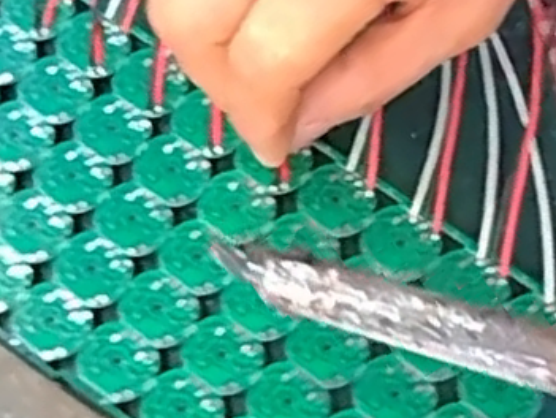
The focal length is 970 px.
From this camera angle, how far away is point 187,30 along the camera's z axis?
0.780 feet

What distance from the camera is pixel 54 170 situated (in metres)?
0.28

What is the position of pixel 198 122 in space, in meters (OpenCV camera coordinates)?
(-0.023, -0.025, 0.284)

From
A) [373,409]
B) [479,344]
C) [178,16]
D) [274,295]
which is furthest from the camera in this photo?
[373,409]

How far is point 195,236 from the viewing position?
27.4 cm

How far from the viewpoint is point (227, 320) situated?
267mm

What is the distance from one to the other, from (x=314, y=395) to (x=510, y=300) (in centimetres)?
6.1

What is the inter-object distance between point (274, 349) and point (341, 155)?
0.195ft

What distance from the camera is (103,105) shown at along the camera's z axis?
28.6 cm

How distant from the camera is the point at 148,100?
285 millimetres

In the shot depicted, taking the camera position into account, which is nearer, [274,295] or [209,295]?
[274,295]

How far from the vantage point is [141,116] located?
0.935ft

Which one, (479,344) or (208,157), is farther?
(208,157)

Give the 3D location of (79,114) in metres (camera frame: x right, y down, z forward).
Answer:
(-0.059, -0.028, 0.285)

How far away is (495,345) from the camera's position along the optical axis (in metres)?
0.19

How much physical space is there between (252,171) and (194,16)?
59 mm

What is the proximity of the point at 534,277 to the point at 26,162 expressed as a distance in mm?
148

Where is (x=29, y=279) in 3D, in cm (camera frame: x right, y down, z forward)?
(-7.0, 2.0, 26.9)

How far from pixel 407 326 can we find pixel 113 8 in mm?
152

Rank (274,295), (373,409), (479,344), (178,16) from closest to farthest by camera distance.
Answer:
(479,344) < (274,295) < (178,16) < (373,409)

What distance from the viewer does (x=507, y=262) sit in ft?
0.90

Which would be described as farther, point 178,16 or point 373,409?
point 373,409

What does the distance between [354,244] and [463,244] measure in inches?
1.20
